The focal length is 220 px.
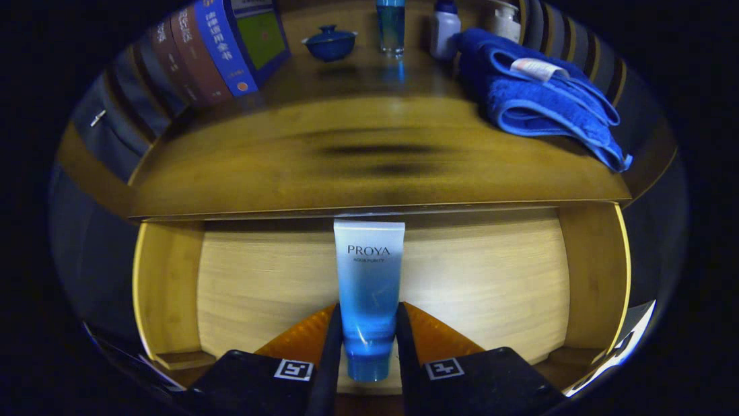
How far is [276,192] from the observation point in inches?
5.20

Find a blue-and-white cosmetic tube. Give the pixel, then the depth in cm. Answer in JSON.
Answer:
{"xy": [368, 283], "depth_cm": 11.0}

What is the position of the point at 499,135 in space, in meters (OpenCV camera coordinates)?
(0.105, -0.069, 0.148)

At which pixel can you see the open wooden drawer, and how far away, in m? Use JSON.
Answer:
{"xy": [487, 283], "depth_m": 0.187}

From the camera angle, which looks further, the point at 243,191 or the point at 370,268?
the point at 243,191

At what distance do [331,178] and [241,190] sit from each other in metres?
0.066

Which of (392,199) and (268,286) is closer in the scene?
(392,199)

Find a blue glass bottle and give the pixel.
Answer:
(391,21)

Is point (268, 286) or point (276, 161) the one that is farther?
point (268, 286)

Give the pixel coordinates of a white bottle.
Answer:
[444, 29]

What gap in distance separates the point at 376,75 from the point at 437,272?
0.800 feet

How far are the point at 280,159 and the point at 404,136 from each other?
9.0 centimetres

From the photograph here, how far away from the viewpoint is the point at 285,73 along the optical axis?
230 millimetres

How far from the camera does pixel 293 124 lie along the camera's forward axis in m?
0.165

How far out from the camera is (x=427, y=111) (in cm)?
16.4

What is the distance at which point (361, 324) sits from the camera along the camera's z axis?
0.363 feet

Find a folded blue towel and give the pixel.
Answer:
[534,95]

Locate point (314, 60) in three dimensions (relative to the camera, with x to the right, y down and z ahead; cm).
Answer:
(-8.0, -24.9, 24.4)

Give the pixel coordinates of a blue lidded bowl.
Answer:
(330,42)

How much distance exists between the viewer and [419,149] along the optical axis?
5.61 inches

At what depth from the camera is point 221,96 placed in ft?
0.668

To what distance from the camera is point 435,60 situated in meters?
0.225

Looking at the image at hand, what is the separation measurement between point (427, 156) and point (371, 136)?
0.142 feet
